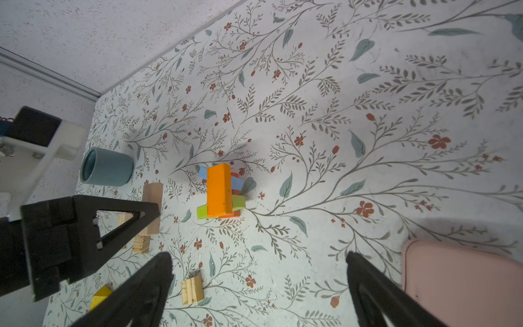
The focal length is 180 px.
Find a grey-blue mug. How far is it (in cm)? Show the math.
Position in the image: (106, 166)
Edges: (103, 185), (110, 150)
Span in the image = √((110 − 103)² + (185 − 150)²) = 36 px
Real span ≈ 7.4 cm
Distance = focal length × real span / span in the image = 180 × 7.4 / 36 = 37.0 cm
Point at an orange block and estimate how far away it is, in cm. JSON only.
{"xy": [222, 192], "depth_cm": 21.5}
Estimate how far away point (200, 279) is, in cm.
27.1
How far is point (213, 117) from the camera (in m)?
0.34
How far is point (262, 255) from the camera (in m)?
0.24
